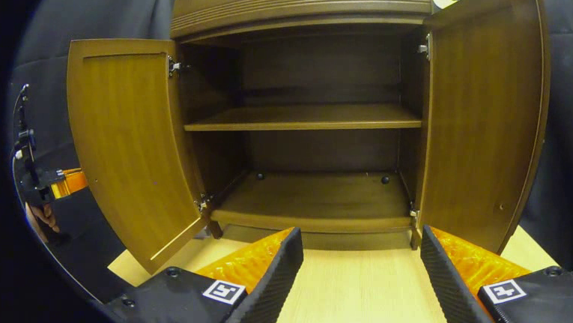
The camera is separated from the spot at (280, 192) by 0.758 meters.
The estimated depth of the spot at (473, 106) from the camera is 0.215 meters.
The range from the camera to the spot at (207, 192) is 0.659 meters.
